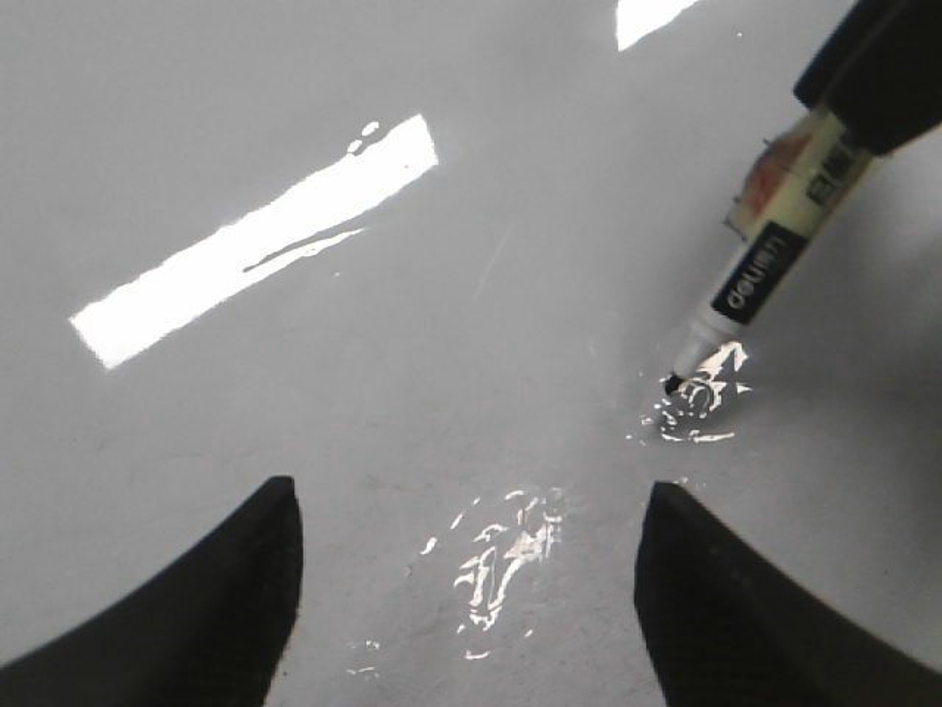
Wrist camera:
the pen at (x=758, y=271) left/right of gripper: right
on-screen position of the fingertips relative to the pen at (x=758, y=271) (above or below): below
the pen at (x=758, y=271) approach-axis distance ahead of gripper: 0.09 m
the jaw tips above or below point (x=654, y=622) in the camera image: above
